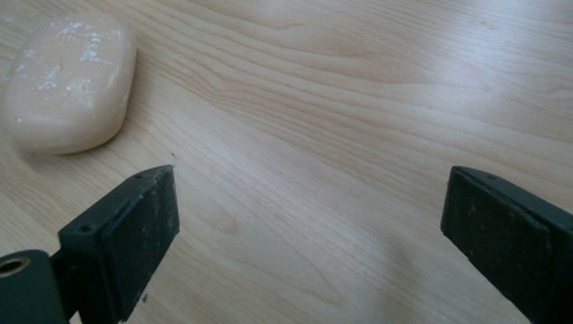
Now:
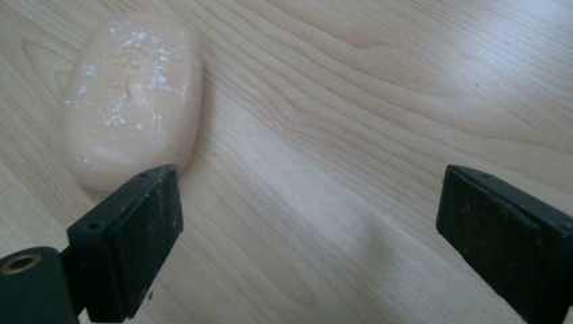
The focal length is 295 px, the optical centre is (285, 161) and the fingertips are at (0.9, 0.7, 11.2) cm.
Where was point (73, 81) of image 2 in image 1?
[14, 64]
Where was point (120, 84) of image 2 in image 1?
[55, 59]
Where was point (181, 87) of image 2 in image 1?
[110, 59]
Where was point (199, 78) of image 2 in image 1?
[130, 56]
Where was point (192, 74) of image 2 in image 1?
[122, 51]
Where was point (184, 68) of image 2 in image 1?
[114, 46]
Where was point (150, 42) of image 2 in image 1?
[84, 29]
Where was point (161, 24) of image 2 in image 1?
[95, 17]
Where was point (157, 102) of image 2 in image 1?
[87, 70]
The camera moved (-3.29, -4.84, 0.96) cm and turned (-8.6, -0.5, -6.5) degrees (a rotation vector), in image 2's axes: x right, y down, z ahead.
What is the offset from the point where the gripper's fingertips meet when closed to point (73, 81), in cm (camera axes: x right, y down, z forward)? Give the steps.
Match in image 1: (14, 64)
Lens distortion: small
With the camera's turn undone = (14, 64) rotated by (8.6, 0.5, 6.5) degrees = (15, -20)
Parallax in y = -20 - 81 = -101 px
Pixels from centre = -20 - 161 = -181 px
Depth = (focal length * move down - pixels from centre * move ahead) / parallax = (295 * (-4.84) - (-181) * 0.96) / (-101) = (-1427.8 - (-173.76)) / (-101) = -1254.04 / (-101) = 12.4 cm
Right of the camera = (x - centre x) * depth / focal length = (73 - 285) * 12.4 / 295 = -8.9 cm
Down from the camera = (y - centre y) * depth / focal length = (81 - 161) * 12.4 / 295 = -3.4 cm
From the fingertips = (right, down, depth) - fingertips = (-8.9, -3.4, 12.4) - (0.9, 0.7, 11.2) = (-9.8, -4.1, 1.2) cm
Would the fingertips close on that exact spot? no
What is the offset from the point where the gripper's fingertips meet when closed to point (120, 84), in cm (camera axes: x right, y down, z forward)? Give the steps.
Match in image 1: (55, 59)
Lens distortion: small
With the camera's turn undone = (55, 59) rotated by (8.6, 0.5, 6.5) degrees = (59, -21)
Parallax in y = -21 - 84 = -105 px
Pixels from centre = -21 - 161 = -182 px
Depth = (focal length * move down - pixels from centre * move ahead) / parallax = (295 * (-4.84) - (-182) * 0.96) / (-105) = (-1427.8 - (-174.72)) / (-105) = -1253.08 / (-105) = 11.9 cm
Right of the camera = (x - centre x) * depth / focal length = (120 - 285) * 11.9 / 295 = -6.7 cm
Down from the camera = (y - centre y) * depth / focal length = (84 - 161) * 11.9 / 295 = -3.1 cm
From the fingertips = (right, down, depth) - fingertips = (-6.7, -3.1, 11.9) - (0.9, 0.7, 11.2) = (-7.6, -3.8, 0.7) cm
Would the fingertips close on that exact spot? no
